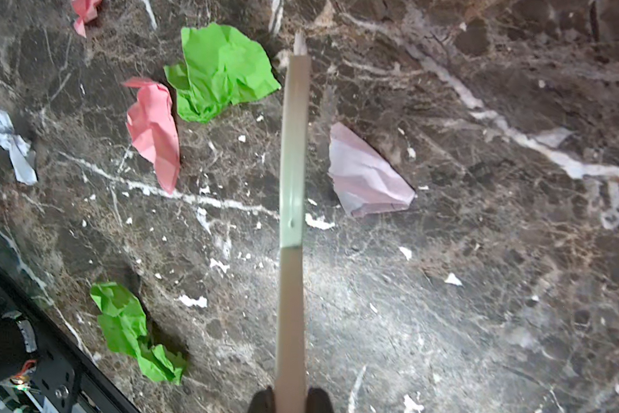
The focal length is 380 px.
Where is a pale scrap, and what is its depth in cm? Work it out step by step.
Position in the image: (369, 178)
Edge pixels: (338, 198), (380, 156)
Span in pixels = sqrt((380 - 338)**2 + (198 - 156)**2) = 59 px
True span ~ 3.4 cm
Distance = focal length * true span / span in pixels = 380 * 3.4 / 59 = 21.9 cm
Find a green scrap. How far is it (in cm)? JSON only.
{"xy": [223, 69], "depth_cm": 25.8}
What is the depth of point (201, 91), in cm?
26.2
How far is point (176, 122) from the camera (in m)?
0.305
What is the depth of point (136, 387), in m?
0.367
